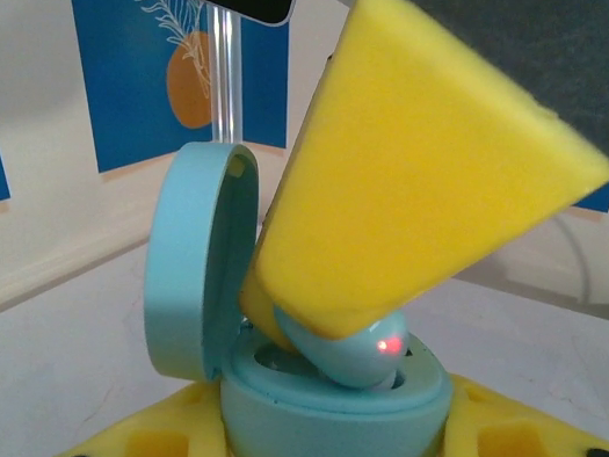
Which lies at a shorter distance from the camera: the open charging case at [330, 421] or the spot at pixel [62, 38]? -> open charging case at [330, 421]
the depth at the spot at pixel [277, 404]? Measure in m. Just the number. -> 0.062
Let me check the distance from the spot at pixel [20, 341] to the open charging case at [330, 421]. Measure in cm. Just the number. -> 57.1
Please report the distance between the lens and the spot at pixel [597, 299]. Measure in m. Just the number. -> 0.653
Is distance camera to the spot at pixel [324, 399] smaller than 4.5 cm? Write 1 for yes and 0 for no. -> 0
